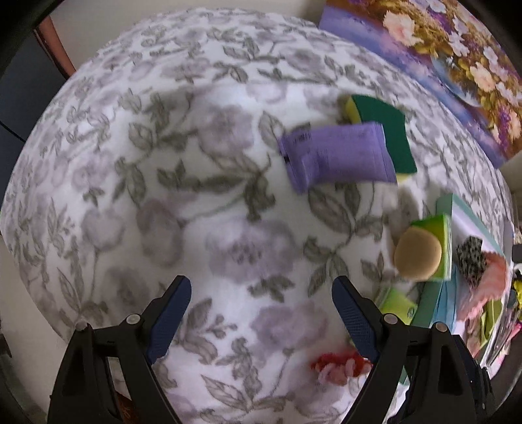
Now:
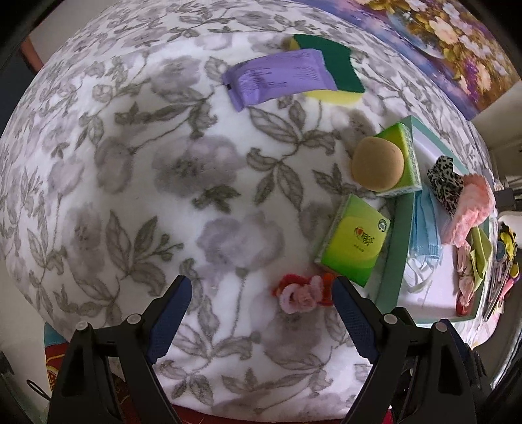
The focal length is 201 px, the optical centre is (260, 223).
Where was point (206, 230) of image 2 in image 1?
[260, 316]
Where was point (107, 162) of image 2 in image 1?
[153, 229]
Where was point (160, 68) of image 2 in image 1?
[208, 118]
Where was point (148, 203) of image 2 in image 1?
[203, 284]
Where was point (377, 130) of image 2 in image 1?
[420, 209]
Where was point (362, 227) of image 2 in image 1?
hidden
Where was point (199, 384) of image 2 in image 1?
out of view
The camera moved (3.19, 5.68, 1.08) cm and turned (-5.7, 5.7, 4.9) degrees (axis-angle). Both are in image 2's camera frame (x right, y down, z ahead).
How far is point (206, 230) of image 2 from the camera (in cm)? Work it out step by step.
Match in image 1: (260, 316)
Lens distortion: too large to triangulate
Depth ≈ 15.2 cm
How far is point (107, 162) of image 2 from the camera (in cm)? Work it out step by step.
Match in image 1: (153, 229)
Lens distortion: too large to triangulate
Depth ≈ 14.3 cm
